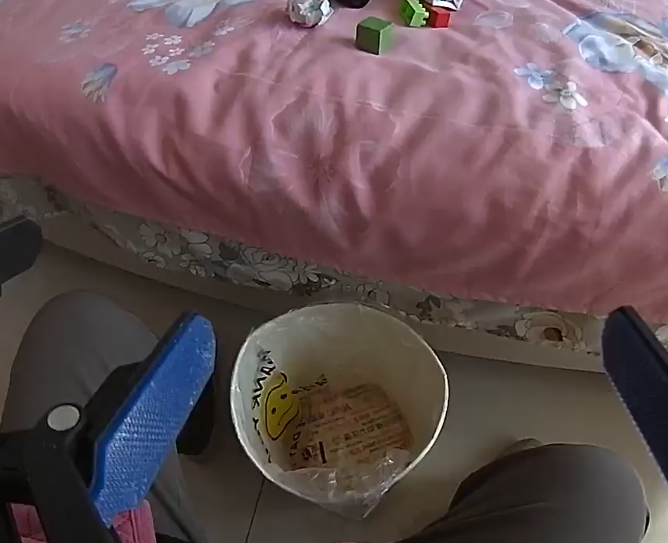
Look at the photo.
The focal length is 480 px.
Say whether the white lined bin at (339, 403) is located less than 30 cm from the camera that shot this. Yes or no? No
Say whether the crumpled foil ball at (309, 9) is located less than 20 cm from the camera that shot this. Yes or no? No
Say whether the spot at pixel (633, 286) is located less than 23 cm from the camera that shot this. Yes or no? No
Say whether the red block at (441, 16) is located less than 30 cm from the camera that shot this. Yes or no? No
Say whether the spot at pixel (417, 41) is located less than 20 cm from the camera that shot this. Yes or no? No
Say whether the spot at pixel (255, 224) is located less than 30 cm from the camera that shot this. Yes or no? No
